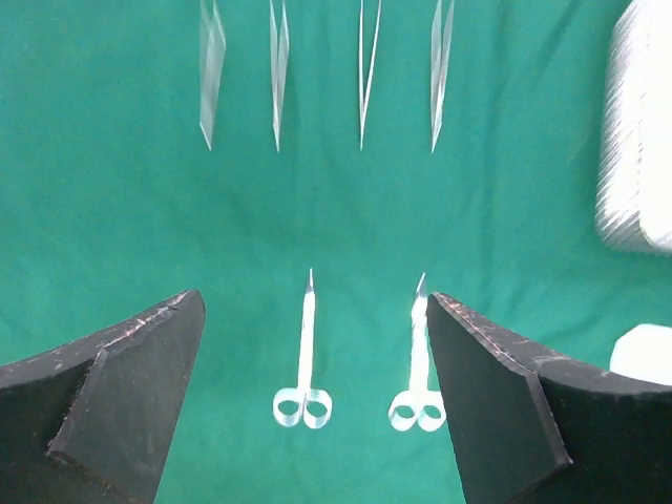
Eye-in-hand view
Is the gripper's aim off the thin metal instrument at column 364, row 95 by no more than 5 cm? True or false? False
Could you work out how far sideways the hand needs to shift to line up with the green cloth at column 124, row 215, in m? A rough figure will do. For the green cloth at column 124, row 215: 0.19 m to the left.
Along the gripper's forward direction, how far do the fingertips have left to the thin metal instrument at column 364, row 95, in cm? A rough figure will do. Estimated 29 cm.
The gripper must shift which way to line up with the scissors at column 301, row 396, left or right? Should be left.
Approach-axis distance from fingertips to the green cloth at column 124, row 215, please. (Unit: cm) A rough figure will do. 19 cm from the fingertips.
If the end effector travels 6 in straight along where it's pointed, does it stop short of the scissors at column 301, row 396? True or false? False
